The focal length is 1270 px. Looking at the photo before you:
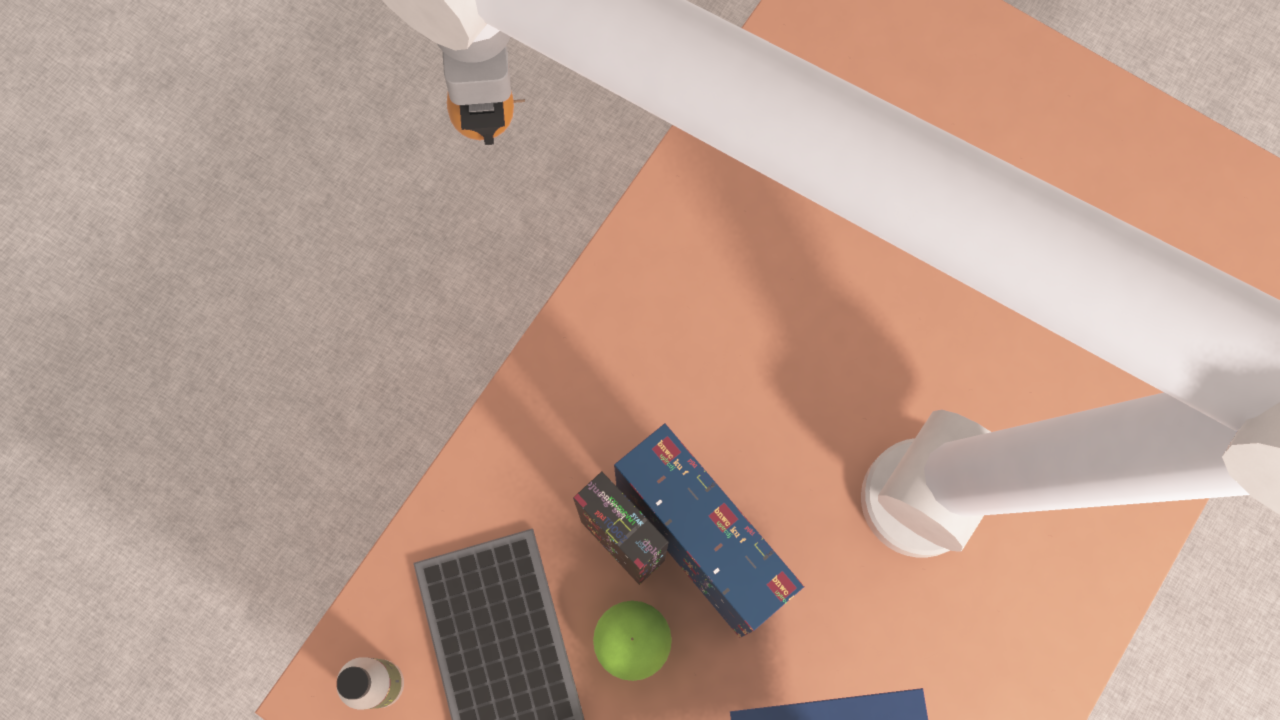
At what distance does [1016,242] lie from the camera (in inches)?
27.82

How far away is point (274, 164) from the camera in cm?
212.7

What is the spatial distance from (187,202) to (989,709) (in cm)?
150.0

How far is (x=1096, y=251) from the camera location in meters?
0.69

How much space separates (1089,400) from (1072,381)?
2.7 cm

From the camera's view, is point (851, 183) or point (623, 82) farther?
point (623, 82)

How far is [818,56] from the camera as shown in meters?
1.50

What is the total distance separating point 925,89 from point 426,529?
0.76 m

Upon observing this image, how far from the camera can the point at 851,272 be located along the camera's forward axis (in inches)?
56.42

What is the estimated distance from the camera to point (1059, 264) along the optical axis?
0.70 m

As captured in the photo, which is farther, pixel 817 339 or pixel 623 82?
pixel 817 339

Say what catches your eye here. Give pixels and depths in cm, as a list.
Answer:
- bottle (369, 683): 119.5 cm

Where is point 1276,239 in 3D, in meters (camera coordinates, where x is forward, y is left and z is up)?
(1.443, -0.721, 0.136)

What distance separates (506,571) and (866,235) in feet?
1.80

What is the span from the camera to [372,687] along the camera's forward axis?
1209mm

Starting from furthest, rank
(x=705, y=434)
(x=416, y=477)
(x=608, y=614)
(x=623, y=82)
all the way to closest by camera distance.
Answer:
(x=416, y=477) → (x=705, y=434) → (x=608, y=614) → (x=623, y=82)

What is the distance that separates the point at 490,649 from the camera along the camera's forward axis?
131.3 centimetres

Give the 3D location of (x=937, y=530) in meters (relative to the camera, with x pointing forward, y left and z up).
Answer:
(1.210, -0.282, -0.162)
